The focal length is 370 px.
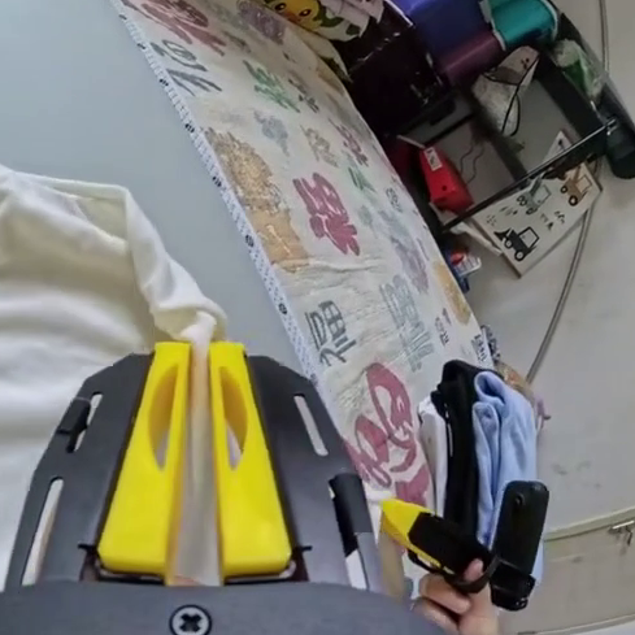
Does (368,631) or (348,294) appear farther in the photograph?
(348,294)

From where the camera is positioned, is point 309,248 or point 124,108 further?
point 309,248

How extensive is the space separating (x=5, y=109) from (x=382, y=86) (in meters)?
1.781

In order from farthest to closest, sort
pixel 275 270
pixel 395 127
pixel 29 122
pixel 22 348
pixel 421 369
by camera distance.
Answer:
pixel 395 127 → pixel 421 369 → pixel 275 270 → pixel 29 122 → pixel 22 348

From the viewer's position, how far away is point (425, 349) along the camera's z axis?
71.5cm

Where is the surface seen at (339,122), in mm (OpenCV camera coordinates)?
(85, -508, 913)

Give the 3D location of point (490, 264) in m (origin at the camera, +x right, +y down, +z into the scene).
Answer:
(1.076, -0.323, 2.195)

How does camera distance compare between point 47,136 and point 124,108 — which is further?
point 124,108

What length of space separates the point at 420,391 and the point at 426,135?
6.645ft

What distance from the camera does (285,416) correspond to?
93 mm

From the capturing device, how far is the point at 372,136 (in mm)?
1184

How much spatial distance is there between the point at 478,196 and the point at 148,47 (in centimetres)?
206.3

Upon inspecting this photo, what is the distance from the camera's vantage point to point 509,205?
1940mm

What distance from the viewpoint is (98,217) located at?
19.3 centimetres

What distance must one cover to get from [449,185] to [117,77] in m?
1.811

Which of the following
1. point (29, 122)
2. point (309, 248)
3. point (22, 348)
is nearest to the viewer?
point (22, 348)

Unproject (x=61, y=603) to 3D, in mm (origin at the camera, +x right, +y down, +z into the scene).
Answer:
(-35, 45, 35)

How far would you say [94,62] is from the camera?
0.278 metres

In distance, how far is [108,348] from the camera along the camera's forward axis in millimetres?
184

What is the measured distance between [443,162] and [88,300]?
201.4 centimetres

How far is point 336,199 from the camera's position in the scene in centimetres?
64.3

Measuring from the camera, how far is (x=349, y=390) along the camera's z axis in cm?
42.7

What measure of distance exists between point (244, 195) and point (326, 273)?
0.502 ft
